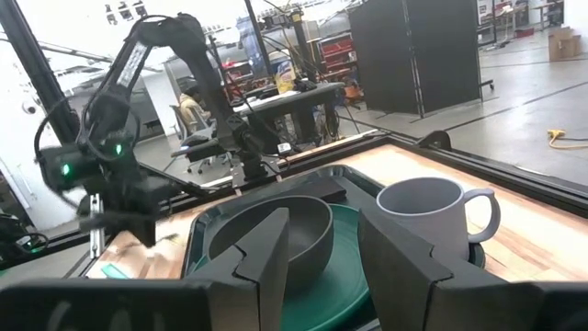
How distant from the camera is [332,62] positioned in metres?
4.609

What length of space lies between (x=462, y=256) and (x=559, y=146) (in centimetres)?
312.4

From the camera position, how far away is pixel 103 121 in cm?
49.1

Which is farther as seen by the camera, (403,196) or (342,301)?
(403,196)

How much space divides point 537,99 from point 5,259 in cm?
482.9

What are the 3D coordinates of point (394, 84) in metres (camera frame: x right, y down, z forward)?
(1.423, -1.193, 4.244)

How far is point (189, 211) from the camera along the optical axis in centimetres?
72.7

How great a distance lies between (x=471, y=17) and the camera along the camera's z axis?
3.716 m

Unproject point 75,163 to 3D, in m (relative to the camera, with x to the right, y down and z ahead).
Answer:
(-0.344, -0.007, 0.462)

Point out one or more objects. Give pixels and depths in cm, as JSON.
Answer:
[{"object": "mug", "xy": [427, 216], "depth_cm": 27.3}]

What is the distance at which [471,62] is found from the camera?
389.3cm

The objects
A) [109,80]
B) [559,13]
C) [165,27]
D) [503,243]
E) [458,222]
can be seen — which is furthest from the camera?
[559,13]

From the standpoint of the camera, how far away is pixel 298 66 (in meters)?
1.542

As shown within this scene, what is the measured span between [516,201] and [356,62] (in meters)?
4.654

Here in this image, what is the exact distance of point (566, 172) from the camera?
2198 mm

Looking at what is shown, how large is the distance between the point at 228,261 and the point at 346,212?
1.236ft

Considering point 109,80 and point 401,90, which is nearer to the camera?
point 109,80

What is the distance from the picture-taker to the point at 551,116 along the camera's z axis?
3183 millimetres
